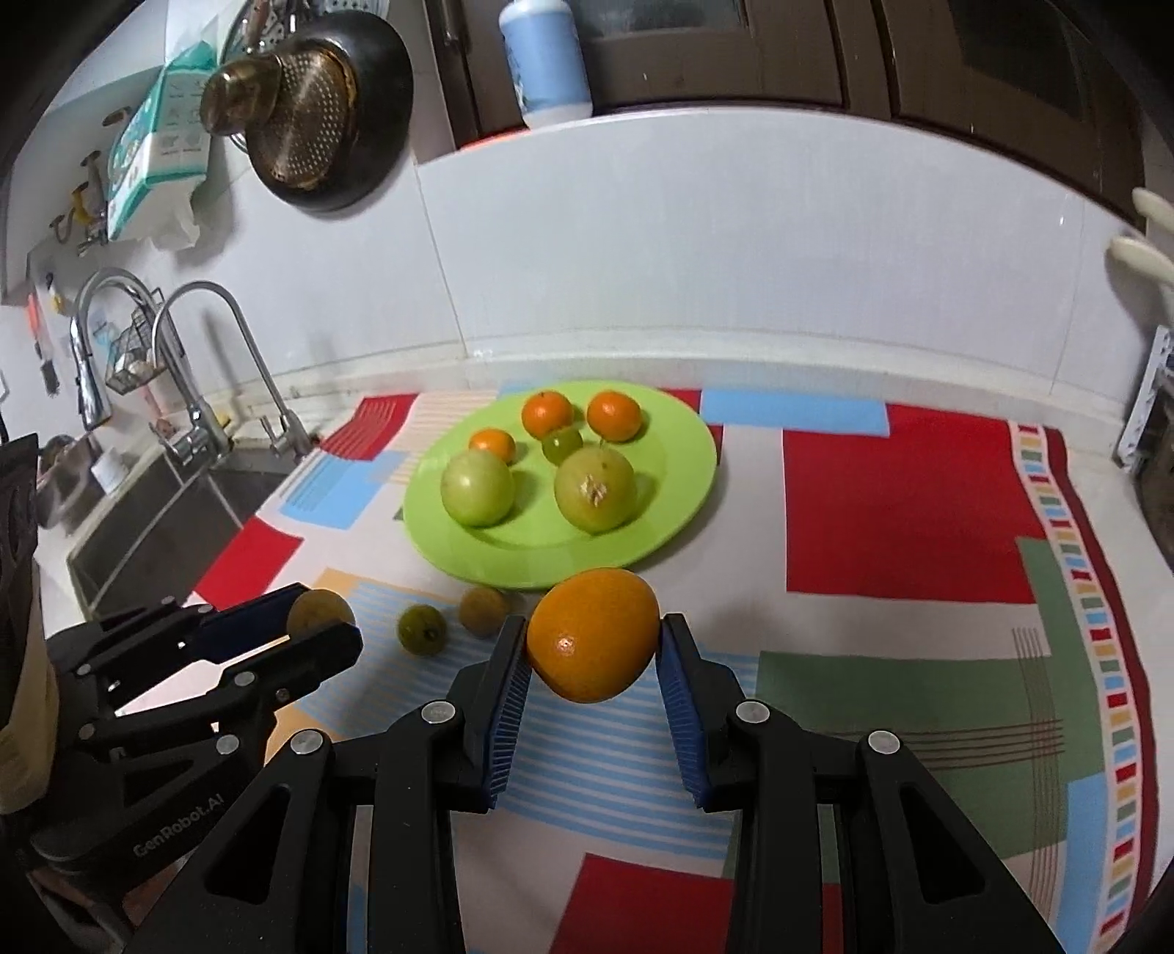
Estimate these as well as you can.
Before I do anything, I need to know how wide the orange near (x=593, y=630) is. In millimetres, please. -> about 36 millimeters
Is the green fruit near (x=422, y=627) farther from the camera than the tap near (x=291, y=439), or is it the other way around? -> the tap
What's farther from the viewpoint: the orange near (x=593, y=630) or the green plate near (x=532, y=551)? -> the green plate
